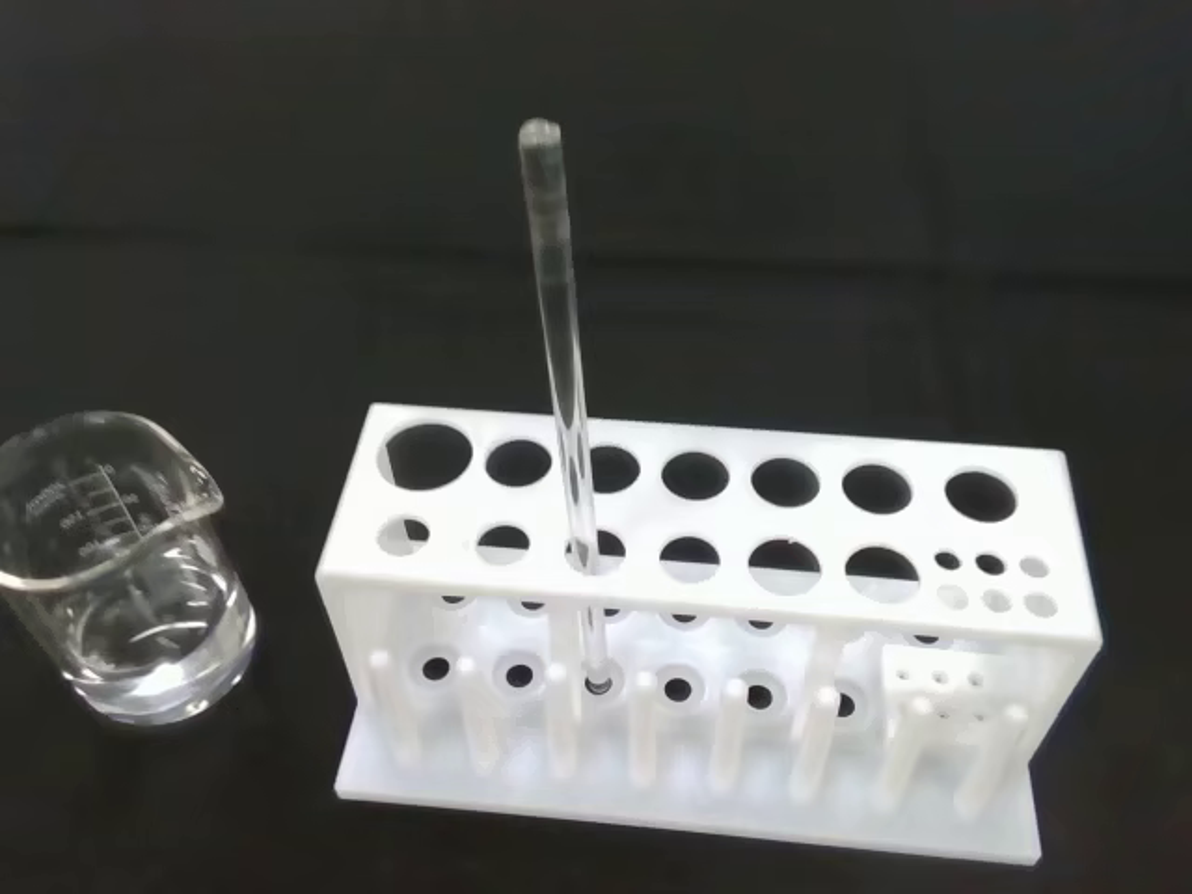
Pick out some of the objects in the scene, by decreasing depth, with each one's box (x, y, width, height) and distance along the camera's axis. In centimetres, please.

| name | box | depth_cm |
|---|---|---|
| white test tube rack | [317, 404, 784, 460] | 41.1 |
| clear glass beaker | [0, 412, 255, 313] | 33.1 |
| glass stirring rod | [518, 119, 93, 576] | 21.9 |

